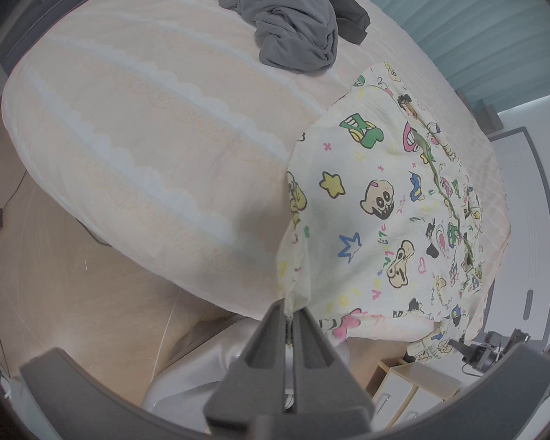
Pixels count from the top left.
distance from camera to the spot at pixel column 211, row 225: 11.4 centimetres.
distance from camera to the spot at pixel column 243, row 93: 12.6 centimetres.
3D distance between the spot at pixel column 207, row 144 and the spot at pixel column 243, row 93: 6.1 centimetres.
